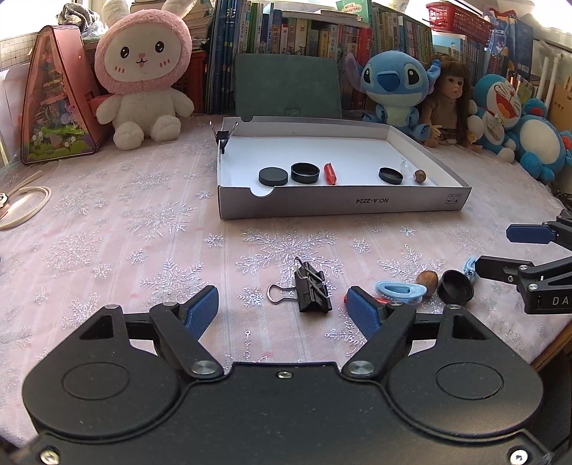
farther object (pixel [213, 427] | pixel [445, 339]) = Pixel [445, 339]
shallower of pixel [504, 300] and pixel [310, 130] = Pixel [504, 300]
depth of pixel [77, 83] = 29.1 centimetres
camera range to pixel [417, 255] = 22.2 centimetres
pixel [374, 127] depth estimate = 44.1 centimetres
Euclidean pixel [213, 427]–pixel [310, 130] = 43.7 centimetres
